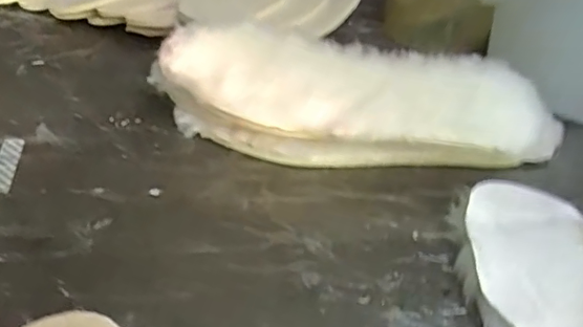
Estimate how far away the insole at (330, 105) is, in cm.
43.3
